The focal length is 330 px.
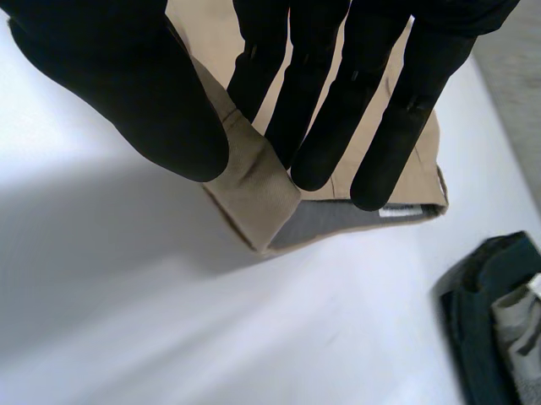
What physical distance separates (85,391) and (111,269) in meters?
0.06

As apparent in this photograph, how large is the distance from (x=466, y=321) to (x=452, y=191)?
0.19 meters

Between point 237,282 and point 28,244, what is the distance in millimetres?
126

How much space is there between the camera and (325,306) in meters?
0.27

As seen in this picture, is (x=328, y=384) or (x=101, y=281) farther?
(x=328, y=384)

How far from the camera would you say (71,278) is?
0.18 metres

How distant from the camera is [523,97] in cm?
59.9

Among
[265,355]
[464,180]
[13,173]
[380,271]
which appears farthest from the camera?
[464,180]

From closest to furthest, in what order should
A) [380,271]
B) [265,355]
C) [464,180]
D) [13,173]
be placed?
[13,173]
[265,355]
[380,271]
[464,180]

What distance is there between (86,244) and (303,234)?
0.521ft

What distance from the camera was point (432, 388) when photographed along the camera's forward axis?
316 mm

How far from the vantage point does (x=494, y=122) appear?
64.0 cm

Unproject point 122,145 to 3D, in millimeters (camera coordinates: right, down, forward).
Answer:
(-94, -35, 215)

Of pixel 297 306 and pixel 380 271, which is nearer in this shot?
pixel 297 306

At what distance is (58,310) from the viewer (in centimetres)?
17.3

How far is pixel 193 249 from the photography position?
22.4 cm

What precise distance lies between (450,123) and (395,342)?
370 millimetres

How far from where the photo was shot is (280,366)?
234mm

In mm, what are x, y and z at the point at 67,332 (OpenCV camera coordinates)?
(-105, 69, 173)

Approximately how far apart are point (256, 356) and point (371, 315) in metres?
0.12

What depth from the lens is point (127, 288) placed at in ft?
0.65

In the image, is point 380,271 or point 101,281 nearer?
point 101,281

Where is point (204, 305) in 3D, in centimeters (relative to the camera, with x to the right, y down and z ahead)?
(-4.2, 7.0, 21.8)
